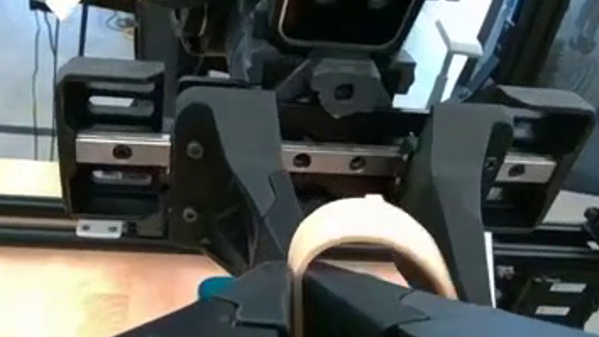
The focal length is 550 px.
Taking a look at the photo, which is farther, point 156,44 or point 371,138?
point 156,44

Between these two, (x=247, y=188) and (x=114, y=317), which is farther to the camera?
(x=114, y=317)

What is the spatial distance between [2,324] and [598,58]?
6.482 ft

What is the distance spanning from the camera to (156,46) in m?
0.530

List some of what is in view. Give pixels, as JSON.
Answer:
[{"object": "tan band", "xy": [362, 234]}]

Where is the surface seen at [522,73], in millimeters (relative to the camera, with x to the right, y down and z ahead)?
(213, -91, 560)

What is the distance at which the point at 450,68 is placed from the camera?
71.94 inches

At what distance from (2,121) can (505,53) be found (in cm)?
236.9

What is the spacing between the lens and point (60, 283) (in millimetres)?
550

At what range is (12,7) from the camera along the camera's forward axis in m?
3.590

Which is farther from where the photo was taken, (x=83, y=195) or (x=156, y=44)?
(x=156, y=44)

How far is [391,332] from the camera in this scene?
56 millimetres

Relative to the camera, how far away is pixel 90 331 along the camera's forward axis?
50.8 centimetres

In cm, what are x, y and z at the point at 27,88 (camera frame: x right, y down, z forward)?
(-138.0, -40.7, 265.8)

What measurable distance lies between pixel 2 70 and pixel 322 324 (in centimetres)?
318.3

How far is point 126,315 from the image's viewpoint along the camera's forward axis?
0.533 metres

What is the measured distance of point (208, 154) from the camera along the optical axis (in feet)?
0.547

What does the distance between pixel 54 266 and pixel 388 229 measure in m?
0.554
